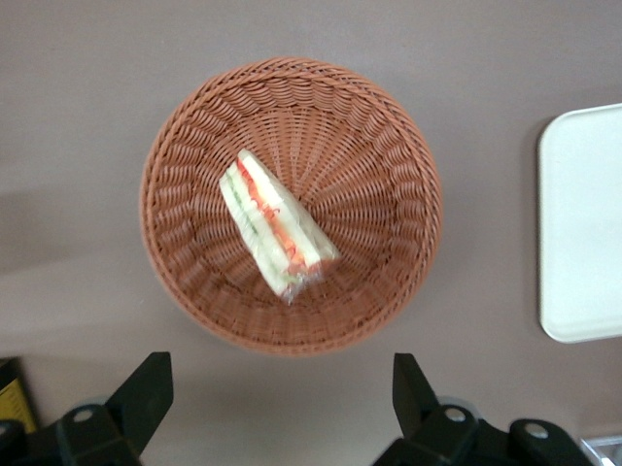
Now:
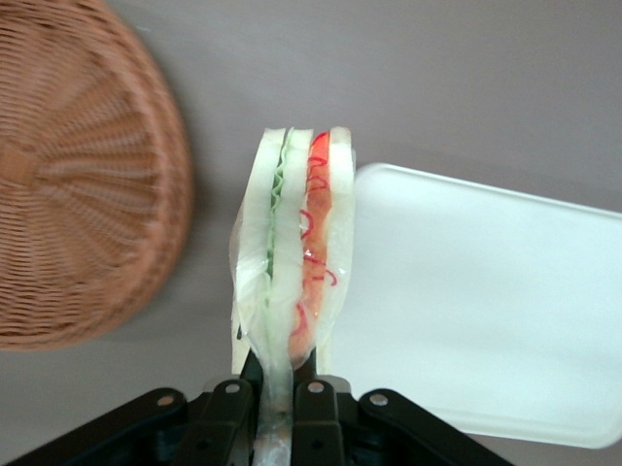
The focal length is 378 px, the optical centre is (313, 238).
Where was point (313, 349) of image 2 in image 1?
moved
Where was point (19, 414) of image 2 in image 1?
[321, 408]
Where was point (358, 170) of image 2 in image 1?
[543, 125]
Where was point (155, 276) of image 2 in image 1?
[426, 258]
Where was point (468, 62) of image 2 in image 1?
out of view
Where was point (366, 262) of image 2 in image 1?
[570, 198]
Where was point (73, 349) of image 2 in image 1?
[350, 346]
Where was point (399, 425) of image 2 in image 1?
on the gripper
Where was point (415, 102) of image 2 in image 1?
[579, 51]
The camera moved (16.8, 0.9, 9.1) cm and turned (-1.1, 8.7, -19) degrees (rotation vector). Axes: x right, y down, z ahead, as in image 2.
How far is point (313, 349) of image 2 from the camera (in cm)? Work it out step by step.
In image 1: it moved, so can't triangulate
Depth by eye ~ 13.7 cm
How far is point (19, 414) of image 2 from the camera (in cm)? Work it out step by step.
In image 1: (321, 408)
Lens distortion: small
Without the rotation = (321, 408) rotated by (1.1, -8.7, 19) degrees = (209, 386)
Disparity in x = 209 - 19 = 190 px
Pixels from centre = 209 - 313 = -104 px
Depth = (focal length * move right - pixels from centre * move ahead) / disparity = (378 * 16.8 - (-104) * 9.1) / 190 = (6350.4 - (-946.4)) / 190 = 7296.8 / 190 = 38.4 cm
